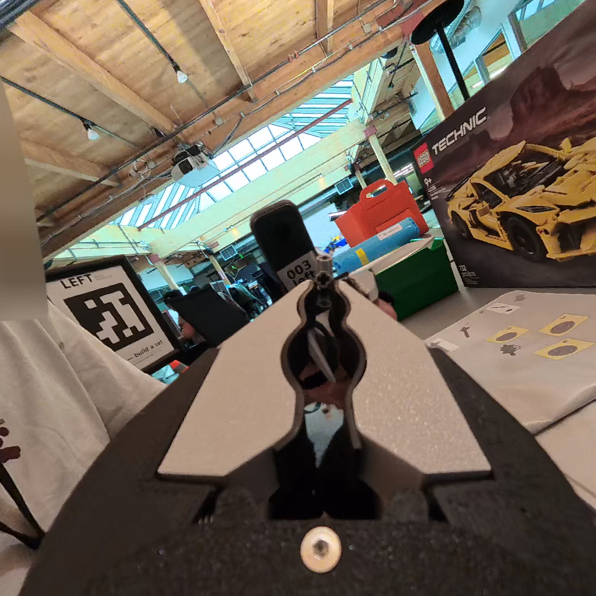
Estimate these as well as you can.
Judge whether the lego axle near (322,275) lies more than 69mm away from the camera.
Yes.
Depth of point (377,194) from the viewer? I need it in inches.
61.6in.
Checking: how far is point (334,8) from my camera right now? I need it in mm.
4451mm.
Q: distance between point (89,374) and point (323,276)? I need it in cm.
41.1cm.
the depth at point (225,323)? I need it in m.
1.692m.
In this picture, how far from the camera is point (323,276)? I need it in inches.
5.5in.
